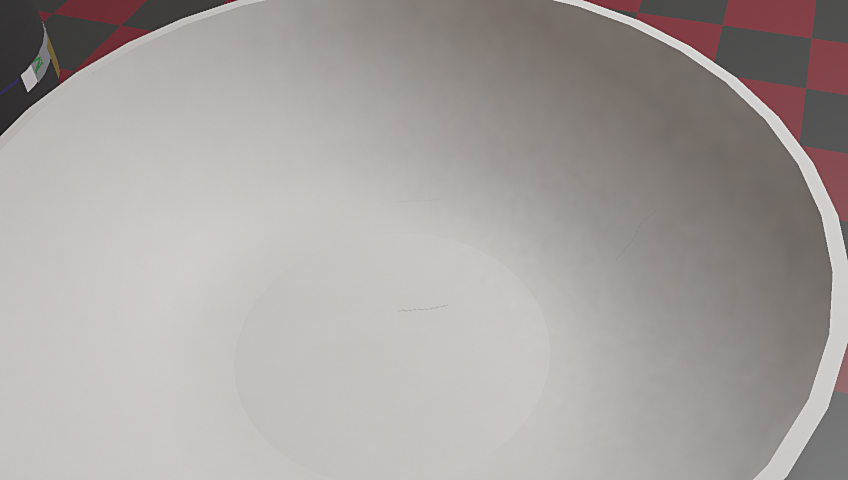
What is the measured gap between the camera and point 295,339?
21.3 centimetres

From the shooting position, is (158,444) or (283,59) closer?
(158,444)

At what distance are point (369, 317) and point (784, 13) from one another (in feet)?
0.600

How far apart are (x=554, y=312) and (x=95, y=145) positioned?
0.372ft

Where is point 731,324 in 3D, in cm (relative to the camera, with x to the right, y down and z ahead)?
(6.1, 1.7, 18.5)

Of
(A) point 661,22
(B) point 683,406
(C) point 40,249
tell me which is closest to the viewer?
(B) point 683,406

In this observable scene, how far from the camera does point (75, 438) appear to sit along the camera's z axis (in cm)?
17.7

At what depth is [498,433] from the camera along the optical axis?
19.3cm

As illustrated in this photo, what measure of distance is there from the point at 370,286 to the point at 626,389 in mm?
65

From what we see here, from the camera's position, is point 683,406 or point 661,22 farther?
point 661,22

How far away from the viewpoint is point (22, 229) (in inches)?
7.81

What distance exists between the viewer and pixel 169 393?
0.201m

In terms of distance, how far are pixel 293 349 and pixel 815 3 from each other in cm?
21.3

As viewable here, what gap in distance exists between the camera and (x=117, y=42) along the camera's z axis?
30.9 cm

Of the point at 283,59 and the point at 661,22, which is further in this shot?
the point at 661,22

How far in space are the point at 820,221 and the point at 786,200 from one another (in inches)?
0.49

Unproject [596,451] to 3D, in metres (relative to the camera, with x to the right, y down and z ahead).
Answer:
(0.034, 0.042, 0.184)

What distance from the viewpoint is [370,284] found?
22.4 cm

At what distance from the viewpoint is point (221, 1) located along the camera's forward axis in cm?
32.5

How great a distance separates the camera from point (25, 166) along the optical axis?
0.664 feet

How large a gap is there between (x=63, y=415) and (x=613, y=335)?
115mm

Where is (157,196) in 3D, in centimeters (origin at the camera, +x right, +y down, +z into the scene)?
(-6.4, -1.1, 22.6)

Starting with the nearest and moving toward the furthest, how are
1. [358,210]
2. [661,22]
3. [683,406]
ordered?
[683,406] < [358,210] < [661,22]
